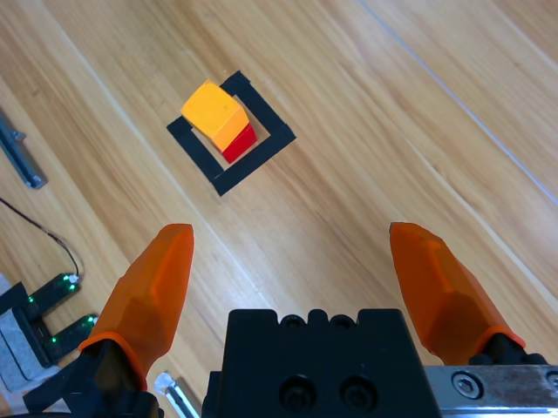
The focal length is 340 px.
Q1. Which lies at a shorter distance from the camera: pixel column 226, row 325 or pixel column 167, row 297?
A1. Pixel column 167, row 297.

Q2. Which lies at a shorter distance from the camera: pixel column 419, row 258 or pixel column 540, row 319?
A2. Pixel column 419, row 258.

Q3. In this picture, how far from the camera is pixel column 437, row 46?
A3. 36.3cm.

